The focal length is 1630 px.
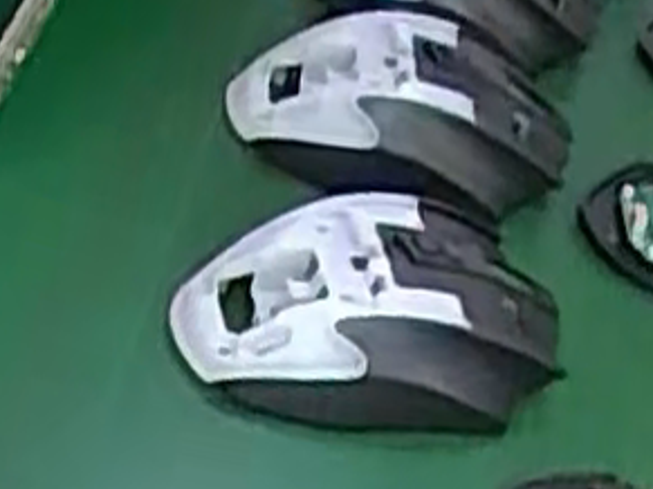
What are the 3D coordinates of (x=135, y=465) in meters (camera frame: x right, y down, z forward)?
(-0.055, 0.064, 0.465)

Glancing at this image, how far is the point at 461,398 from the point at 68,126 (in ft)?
0.82

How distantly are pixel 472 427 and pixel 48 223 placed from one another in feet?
0.80

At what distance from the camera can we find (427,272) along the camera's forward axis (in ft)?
1.56

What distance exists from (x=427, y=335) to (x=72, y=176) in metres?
0.23

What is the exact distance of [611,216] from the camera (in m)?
0.58

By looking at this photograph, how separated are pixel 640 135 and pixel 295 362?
0.707 feet

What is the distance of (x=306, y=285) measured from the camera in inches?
18.39

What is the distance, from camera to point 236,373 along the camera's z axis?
46.0 centimetres

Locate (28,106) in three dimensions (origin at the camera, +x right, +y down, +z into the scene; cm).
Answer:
(-12.2, -5.7, 66.3)

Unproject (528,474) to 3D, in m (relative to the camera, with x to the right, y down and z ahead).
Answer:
(0.058, 0.066, 0.473)

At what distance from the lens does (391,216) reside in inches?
18.98

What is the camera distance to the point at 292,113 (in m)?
0.55

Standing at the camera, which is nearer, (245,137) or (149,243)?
(245,137)

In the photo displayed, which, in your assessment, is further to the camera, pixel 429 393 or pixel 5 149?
pixel 5 149

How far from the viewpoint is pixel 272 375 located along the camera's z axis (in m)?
0.46

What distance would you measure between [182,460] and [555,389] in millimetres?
114

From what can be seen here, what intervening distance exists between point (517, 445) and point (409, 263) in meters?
0.06

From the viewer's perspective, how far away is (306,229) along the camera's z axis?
1.565ft

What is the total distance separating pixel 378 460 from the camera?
0.46 meters

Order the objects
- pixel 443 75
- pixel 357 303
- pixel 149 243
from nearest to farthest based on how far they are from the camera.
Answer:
pixel 357 303 < pixel 443 75 < pixel 149 243

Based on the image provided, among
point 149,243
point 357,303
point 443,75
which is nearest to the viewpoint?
point 357,303

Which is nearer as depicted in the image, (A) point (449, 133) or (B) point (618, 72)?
(A) point (449, 133)
